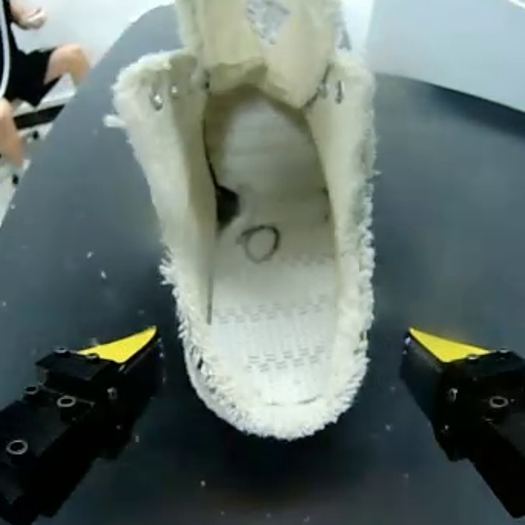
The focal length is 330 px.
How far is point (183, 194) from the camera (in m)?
0.12
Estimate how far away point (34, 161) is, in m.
0.22
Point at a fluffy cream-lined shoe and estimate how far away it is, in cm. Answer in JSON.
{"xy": [277, 280], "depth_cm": 15.5}
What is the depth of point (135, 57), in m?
0.35
